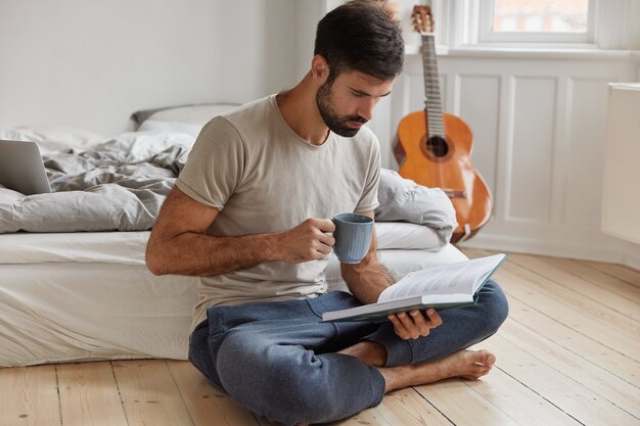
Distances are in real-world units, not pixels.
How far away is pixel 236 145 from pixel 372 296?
1.68 ft

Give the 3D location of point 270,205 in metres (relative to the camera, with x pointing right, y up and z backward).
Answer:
(-0.11, 0.02, -2.13)

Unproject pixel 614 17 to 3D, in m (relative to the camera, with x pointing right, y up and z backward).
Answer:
(1.21, 0.80, -3.90)

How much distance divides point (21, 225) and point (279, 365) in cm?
94

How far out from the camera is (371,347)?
224 cm

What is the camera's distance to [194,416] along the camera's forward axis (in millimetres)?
2205

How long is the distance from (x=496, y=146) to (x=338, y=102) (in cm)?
226

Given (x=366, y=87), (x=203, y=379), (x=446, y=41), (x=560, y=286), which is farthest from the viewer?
(x=446, y=41)

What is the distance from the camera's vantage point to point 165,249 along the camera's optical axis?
2051 millimetres

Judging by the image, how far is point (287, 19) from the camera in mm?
4906

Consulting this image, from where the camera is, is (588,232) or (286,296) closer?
(286,296)

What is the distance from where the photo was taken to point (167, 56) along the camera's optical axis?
15.4 ft

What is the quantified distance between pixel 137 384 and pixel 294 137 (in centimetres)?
78

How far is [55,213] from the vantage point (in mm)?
2541

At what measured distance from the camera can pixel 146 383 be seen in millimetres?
2424

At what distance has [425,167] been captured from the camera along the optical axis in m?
3.79

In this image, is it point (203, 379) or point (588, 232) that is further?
point (588, 232)

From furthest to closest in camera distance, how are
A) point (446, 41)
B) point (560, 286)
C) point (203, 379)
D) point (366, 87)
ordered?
point (446, 41)
point (560, 286)
point (203, 379)
point (366, 87)

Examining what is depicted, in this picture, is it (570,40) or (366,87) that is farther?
(570,40)

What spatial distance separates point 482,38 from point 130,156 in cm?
179

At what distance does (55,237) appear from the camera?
8.25 feet

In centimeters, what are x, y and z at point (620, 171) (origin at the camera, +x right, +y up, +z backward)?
(113, 16, -357)

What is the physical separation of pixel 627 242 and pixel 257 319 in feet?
7.29
